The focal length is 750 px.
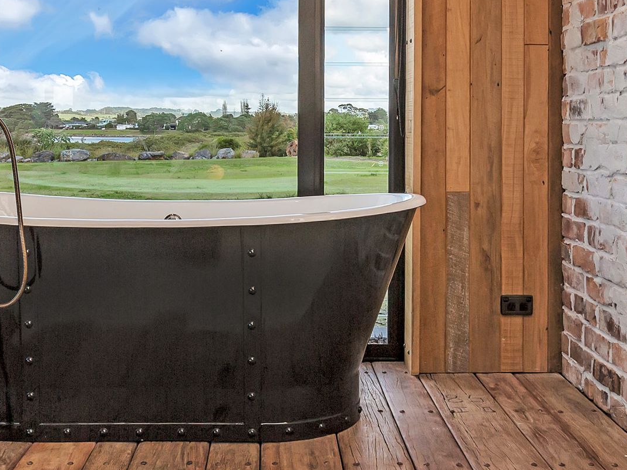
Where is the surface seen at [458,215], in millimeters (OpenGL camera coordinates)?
(532, 82, -2794)

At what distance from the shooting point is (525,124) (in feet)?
9.10

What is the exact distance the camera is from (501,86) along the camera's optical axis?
9.01 ft

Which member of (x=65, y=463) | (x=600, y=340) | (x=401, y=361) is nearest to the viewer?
(x=65, y=463)

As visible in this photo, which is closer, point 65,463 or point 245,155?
point 65,463

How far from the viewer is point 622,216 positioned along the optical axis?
7.68 ft

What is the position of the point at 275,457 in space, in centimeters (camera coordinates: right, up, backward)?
(-11, -59, -211)

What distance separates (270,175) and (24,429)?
4.45ft

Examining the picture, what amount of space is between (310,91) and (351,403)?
125 centimetres

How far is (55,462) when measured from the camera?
6.67 ft

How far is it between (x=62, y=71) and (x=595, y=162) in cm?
214

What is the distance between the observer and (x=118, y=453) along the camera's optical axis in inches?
82.7

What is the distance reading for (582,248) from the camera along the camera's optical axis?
2.64 metres

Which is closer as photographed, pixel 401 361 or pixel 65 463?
pixel 65 463

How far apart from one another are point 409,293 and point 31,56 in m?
1.86

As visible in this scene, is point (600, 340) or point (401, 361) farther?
point (401, 361)

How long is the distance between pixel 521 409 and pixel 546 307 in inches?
19.1

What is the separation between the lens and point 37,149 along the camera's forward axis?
3.07m

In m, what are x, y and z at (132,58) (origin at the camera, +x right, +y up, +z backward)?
(-0.78, 0.77, -3.14)

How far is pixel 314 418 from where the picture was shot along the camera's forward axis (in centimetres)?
224

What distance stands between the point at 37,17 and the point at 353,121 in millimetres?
1437

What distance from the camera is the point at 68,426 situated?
2.16m

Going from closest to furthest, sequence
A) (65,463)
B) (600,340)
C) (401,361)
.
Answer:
1. (65,463)
2. (600,340)
3. (401,361)
